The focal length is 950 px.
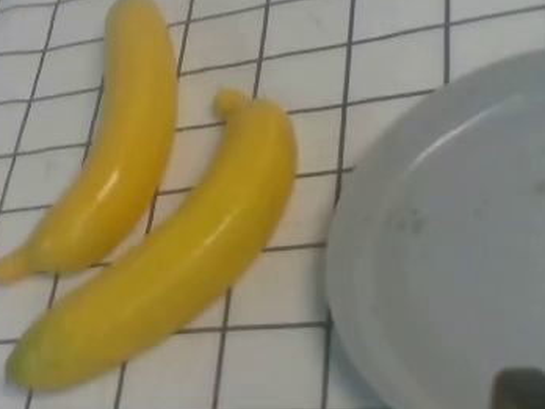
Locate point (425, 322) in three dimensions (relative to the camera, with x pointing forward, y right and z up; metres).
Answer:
(0.388, 0.061, -0.048)

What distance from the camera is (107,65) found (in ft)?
1.648

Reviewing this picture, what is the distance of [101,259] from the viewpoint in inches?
18.08

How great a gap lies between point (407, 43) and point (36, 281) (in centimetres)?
21.8

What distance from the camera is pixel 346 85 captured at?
47.4cm

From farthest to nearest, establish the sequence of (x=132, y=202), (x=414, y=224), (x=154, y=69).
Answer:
(x=154, y=69) > (x=132, y=202) > (x=414, y=224)

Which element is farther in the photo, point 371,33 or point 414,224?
point 371,33

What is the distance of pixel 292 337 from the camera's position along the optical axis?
1.339 feet

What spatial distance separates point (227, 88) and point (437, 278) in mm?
166

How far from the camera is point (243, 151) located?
1.409 ft

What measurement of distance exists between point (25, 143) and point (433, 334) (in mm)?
269

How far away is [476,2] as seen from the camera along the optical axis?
47.3cm

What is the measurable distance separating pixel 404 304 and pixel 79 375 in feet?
0.485

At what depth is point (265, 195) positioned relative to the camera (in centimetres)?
42.5

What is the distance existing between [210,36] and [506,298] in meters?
0.232

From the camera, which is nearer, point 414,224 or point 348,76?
point 414,224

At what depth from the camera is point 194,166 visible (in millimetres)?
479

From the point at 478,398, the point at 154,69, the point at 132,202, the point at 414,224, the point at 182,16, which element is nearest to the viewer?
the point at 478,398

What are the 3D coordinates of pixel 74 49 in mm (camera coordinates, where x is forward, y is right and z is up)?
(566, -118, 92)

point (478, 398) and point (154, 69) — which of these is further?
point (154, 69)

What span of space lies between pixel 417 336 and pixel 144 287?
0.117m

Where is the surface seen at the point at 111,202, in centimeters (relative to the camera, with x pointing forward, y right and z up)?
(44.8, -7.6, 0.1)

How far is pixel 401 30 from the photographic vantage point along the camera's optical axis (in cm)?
48.1
